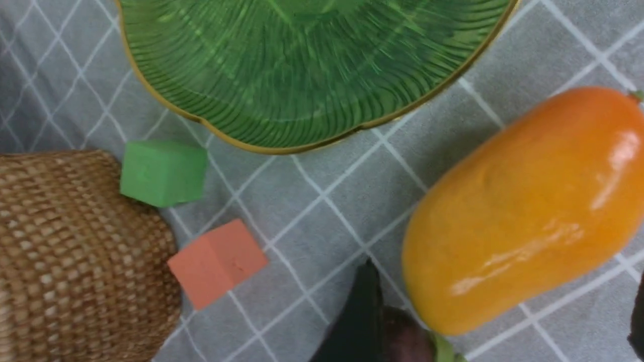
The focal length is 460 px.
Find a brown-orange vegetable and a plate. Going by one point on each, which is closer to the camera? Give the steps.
Brown-orange vegetable: at (529, 215), depth ≈ 17.1 cm
Plate: at (292, 72), depth ≈ 26.2 cm
Depths: 17.1 < 26.2
Closer: brown-orange vegetable
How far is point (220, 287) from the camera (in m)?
0.259
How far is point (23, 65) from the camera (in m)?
0.371
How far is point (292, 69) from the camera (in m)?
0.262
